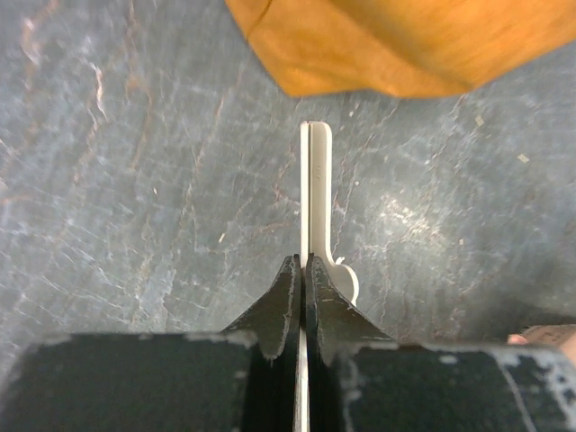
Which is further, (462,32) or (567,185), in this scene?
(567,185)

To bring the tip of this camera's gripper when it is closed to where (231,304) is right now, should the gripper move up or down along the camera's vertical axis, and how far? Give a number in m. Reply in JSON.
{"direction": "down", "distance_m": 0.051}

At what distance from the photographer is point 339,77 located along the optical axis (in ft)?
0.920

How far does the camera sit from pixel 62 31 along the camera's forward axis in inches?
12.34

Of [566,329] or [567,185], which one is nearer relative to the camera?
[566,329]

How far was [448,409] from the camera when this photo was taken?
30 millimetres

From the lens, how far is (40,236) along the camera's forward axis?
313 mm

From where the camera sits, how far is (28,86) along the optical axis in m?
0.314

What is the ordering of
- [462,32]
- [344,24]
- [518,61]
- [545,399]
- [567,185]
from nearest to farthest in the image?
[545,399]
[462,32]
[518,61]
[344,24]
[567,185]

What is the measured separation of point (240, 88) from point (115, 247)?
159 mm

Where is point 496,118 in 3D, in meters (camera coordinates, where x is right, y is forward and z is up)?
(0.169, 0.304, 0.079)

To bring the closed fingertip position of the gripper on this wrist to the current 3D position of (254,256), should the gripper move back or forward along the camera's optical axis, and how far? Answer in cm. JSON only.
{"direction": "forward", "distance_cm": 16.0}

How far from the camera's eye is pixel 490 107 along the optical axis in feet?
0.999

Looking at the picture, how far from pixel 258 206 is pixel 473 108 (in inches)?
7.49

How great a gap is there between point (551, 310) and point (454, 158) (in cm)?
14.7

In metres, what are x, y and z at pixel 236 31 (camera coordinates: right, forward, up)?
(-0.041, 0.310, 0.146)

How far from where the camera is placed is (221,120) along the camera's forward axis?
1.017 ft

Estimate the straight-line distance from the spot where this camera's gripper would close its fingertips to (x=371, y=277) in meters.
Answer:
0.171

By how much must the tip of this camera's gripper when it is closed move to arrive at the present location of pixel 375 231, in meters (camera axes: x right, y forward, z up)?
(0.063, 0.157, 0.006)

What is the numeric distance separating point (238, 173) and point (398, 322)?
6.84 inches

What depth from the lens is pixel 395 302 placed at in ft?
1.003

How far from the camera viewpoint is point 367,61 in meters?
0.262

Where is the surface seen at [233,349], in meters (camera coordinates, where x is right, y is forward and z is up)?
(-0.005, 0.034, -0.012)

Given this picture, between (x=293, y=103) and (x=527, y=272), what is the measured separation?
23.3 cm

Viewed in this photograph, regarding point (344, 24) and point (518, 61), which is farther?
point (344, 24)

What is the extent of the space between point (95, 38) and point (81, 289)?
19.8 cm

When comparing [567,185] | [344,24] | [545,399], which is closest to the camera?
[545,399]
